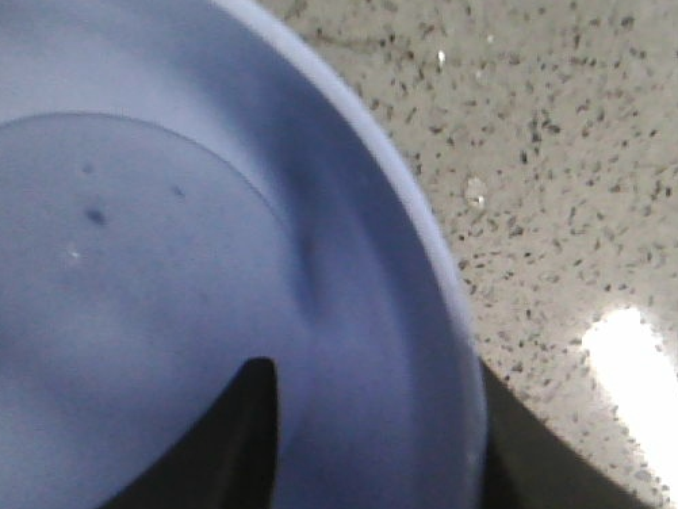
(1) Is the separation between the spot at (232, 213) and the camera under 0.09 m? Yes or no?
Solution: No
(2) Is the separation between the spot at (6, 268) and the camera under 0.4 m? Yes or no?
Solution: Yes
(3) Is the separation between the spot at (451, 65) and the camera under 0.08 m? Yes or no?
Solution: No
(4) Is the separation between the spot at (597, 81) and the camera under 0.4 m? Yes or no?
Solution: Yes
(5) Is the separation between the spot at (234, 260) and the camera under 0.2 m? Yes or no?
Solution: Yes
(6) Is the separation between the spot at (219, 470) and the camera under 0.1 m? Yes or no?
Solution: Yes
